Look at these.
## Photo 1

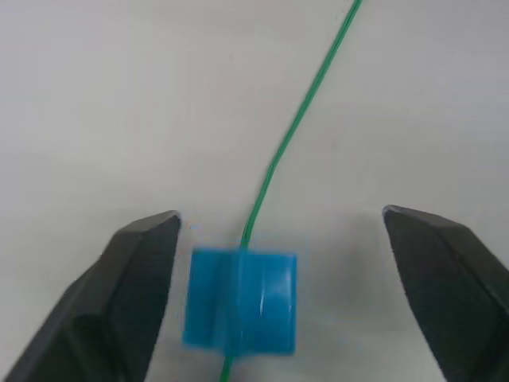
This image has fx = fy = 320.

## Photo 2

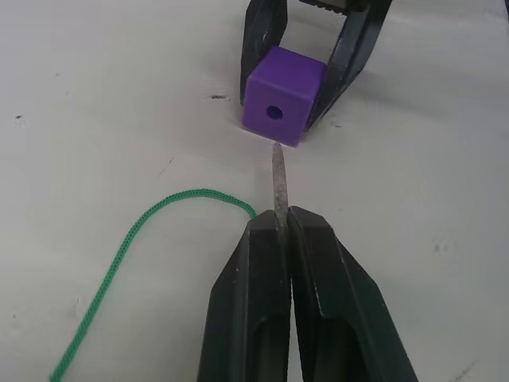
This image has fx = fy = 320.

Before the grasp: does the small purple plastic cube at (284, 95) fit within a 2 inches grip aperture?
yes
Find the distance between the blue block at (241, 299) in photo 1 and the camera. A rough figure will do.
3 inches
